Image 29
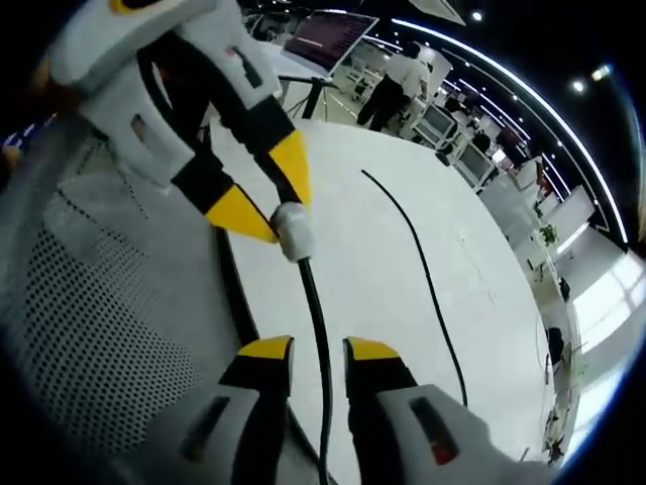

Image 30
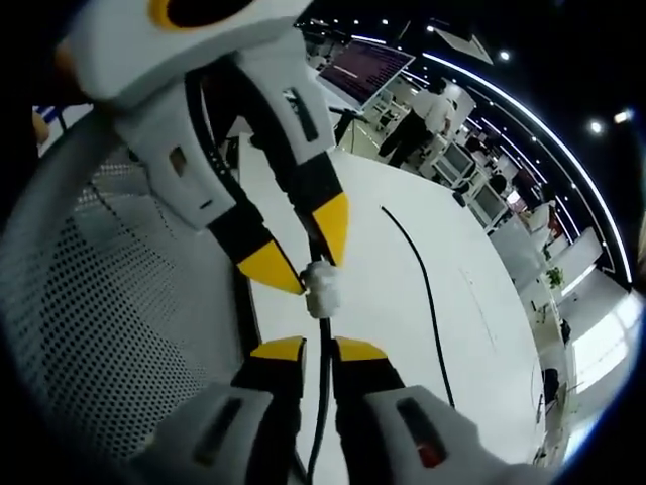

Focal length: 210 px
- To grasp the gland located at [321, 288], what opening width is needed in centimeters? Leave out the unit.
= 1.7
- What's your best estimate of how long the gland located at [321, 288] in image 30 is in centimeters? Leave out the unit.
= 3.1
